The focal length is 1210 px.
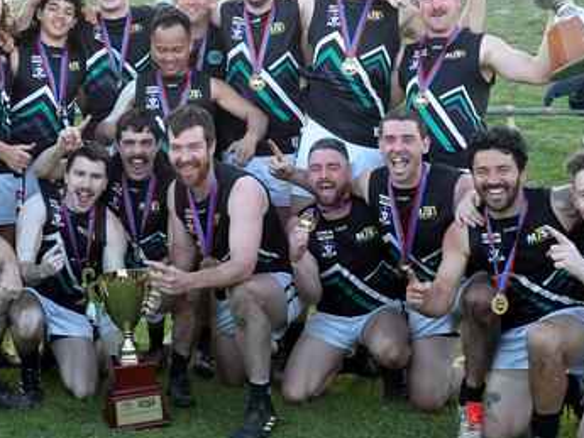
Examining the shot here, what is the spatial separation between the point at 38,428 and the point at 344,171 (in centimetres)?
183

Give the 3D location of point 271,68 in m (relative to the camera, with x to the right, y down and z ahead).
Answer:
(-0.11, -0.79, 6.33)

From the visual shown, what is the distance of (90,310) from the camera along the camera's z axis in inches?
244

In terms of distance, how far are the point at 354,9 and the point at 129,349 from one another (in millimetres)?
2161

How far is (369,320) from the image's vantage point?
584cm

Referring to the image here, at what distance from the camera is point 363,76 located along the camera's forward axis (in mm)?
6218

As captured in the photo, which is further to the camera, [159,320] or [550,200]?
[159,320]

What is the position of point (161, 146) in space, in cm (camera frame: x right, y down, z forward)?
(-66, -37, 611)

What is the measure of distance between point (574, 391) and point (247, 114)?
2.16 m

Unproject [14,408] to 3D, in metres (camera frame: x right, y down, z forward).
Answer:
(-1.29, 0.88, 5.58)

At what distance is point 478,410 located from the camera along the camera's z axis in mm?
5308

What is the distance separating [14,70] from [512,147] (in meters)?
2.62

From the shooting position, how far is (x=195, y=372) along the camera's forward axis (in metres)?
6.25

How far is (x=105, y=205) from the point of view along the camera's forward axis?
19.1ft

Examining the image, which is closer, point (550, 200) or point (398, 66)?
point (550, 200)

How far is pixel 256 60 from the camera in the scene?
249 inches

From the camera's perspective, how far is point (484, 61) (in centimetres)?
603

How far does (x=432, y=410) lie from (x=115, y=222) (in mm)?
1739

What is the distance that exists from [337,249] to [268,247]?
1.12 ft

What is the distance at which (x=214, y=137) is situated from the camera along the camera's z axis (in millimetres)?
5587

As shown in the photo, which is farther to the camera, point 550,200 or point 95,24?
point 95,24
